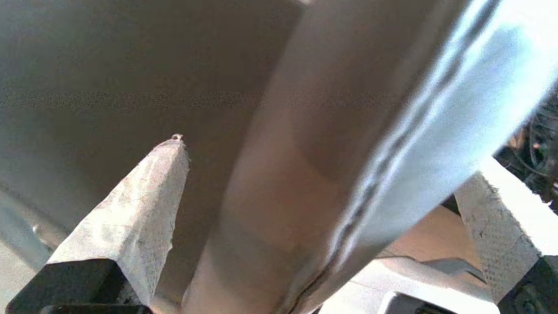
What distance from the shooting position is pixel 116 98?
29.7cm

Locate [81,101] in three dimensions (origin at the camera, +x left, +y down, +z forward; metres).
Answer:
(0.167, -0.047, 0.286)

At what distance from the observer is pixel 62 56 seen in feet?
1.013

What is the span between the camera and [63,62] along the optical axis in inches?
12.01

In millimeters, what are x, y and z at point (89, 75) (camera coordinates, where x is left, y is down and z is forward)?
(171, -74, 305)

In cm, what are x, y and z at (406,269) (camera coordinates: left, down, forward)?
(-22.3, 19.6, 56.8)

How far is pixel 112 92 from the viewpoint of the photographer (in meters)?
0.300

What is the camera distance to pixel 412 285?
1.804ft

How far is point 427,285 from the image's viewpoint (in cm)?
55.2

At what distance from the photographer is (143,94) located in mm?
306

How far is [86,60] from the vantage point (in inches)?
12.32

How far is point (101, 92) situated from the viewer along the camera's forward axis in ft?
0.974
